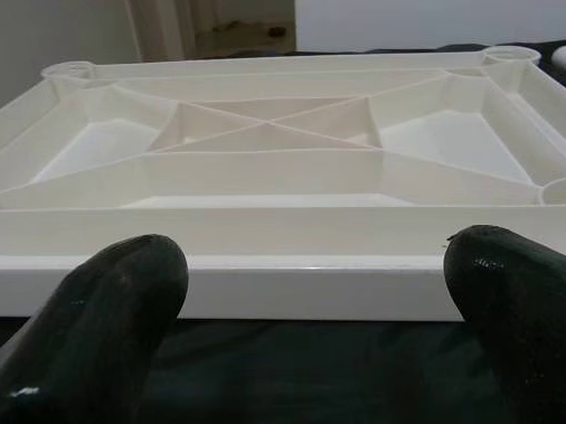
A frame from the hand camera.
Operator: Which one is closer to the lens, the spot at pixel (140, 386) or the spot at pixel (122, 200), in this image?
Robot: spot at pixel (140, 386)
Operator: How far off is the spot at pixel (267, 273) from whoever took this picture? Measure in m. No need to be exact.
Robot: 0.19
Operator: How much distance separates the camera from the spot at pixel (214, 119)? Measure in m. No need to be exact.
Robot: 0.35
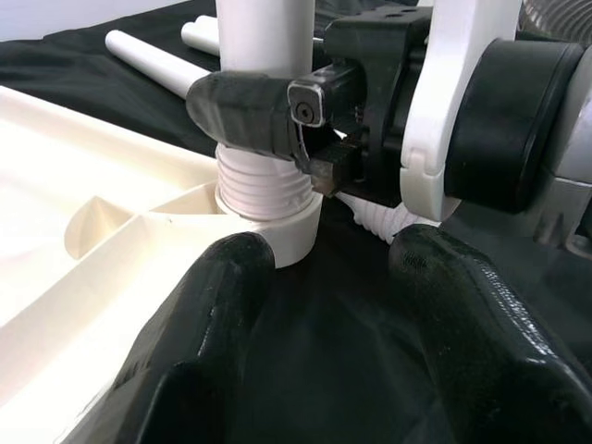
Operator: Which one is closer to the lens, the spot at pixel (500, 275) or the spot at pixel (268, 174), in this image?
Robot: spot at pixel (500, 275)
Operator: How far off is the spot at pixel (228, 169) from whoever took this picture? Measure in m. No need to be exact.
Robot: 0.16
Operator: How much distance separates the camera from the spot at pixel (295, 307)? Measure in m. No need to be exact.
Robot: 0.17
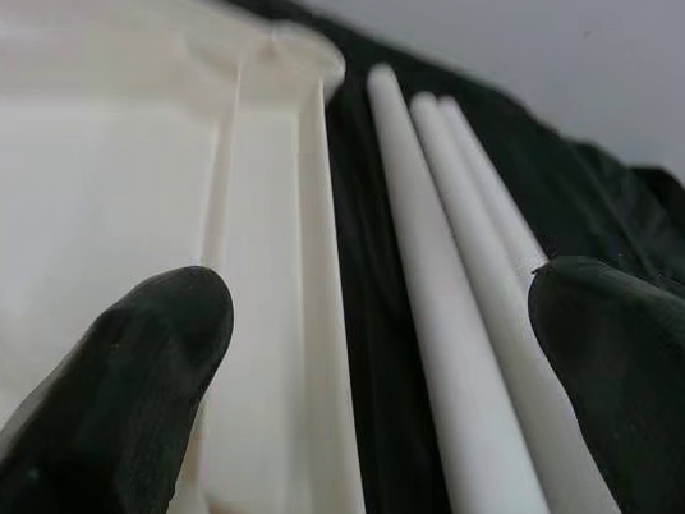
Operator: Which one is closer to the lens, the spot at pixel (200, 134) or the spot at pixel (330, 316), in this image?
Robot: spot at pixel (330, 316)
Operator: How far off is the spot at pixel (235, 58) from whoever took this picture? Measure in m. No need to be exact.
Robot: 0.27
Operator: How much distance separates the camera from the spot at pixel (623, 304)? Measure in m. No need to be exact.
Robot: 0.08
